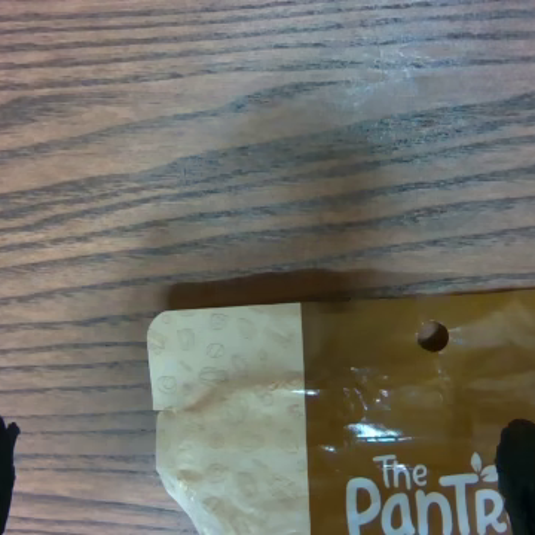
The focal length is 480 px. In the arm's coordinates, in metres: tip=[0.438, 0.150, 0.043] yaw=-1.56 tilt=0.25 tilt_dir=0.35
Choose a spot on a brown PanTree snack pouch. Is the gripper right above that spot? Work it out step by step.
Brown PanTree snack pouch: at (329, 424)
Spot straight below the gripper: (277, 377)
Error right in the picture: about 0.014 m
Error up in the picture: about -0.010 m
Picture right, in the arm's axes = (cos(yaw), sin(yaw)) = (cos(-1.56), sin(-1.56)) = (0.011, -1.000)
Picture up, in the arm's axes = (-sin(yaw), cos(yaw)) = (1.000, 0.011)
Move = error right * picture right + error up * picture up = 0.014 * (0.011, -1.000) + (-0.010) * (1.000, 0.011) = (-0.010, -0.014) m
Target = tip + move = (0.438, 0.150) + (-0.010, -0.014) = (0.428, 0.136) m
Distance to move = sqrt((-0.010)^2 + (-0.014)^2) = 0.017 m
Lined up (within 0.02 m)? 0.017 < 0.02, so yes
